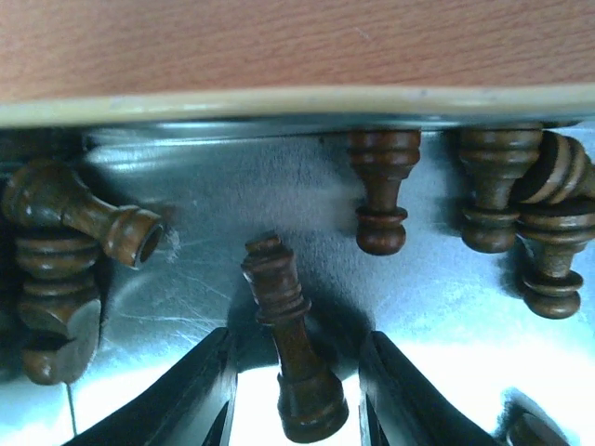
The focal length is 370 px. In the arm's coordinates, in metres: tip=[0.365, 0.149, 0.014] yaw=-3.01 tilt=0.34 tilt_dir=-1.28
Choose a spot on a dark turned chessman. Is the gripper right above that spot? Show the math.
Dark turned chessman: at (312, 406)
Spot straight below the gripper: (302, 345)
Gap right in the picture ≈ 0.003 m
Gap up in the picture ≈ -0.010 m
Picture right, in the arm's axes = (cos(yaw), sin(yaw)) = (cos(-3.01), sin(-3.01)) = (-0.991, -0.131)
Picture up, in the arm's axes = (-sin(yaw), cos(yaw)) = (0.131, -0.991)
Move = gap right × picture right + gap up × picture up = 0.003 × (-0.991, -0.131) + (-0.010) × (0.131, -0.991) = (-0.004, 0.010) m
Goal = tip + move = (0.365, 0.149) + (-0.004, 0.010) = (0.361, 0.159) m
Length of the move = √((-0.004)² + 0.010²) = 0.011 m
Lined up (within 0.02 m)? 0.011 < 0.02, so yes
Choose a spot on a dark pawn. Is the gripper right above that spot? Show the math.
Dark pawn: at (496, 157)
Spot straight below the gripper: (302, 345)
Gap right in the picture ≈ 0.041 m
Gap up in the picture ≈ 0.047 m
Picture right, in the arm's axes = (cos(yaw), sin(yaw)) = (cos(-3.01), sin(-3.01)) = (-0.991, -0.131)
Picture up, in the arm's axes = (-sin(yaw), cos(yaw)) = (0.131, -0.991)
Move = gap right × picture right + gap up × picture up = 0.041 × (-0.991, -0.131) + 0.047 × (0.131, -0.991) = (-0.034, -0.052) m
Goal = tip + move = (0.365, 0.149) + (-0.034, -0.052) = (0.331, 0.097) m
Length of the move = √((-0.034)² + (-0.052)²) = 0.062 m
Lined up (within 0.02 m)? 0.062 ≥ 0.02, so no
